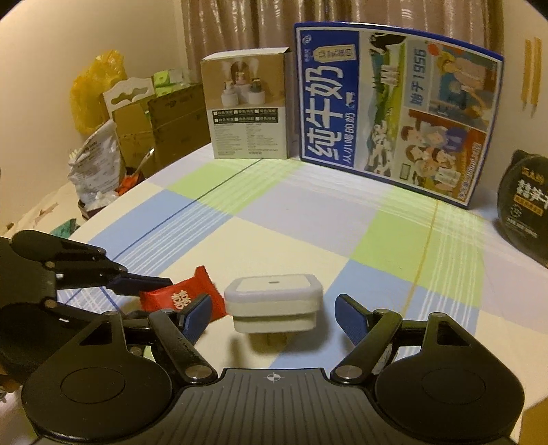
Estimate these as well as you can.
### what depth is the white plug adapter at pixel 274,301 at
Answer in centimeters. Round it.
Its depth is about 15 cm.

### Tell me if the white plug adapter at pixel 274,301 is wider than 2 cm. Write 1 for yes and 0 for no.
1

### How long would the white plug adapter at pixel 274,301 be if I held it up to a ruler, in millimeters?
Probably 60 mm.

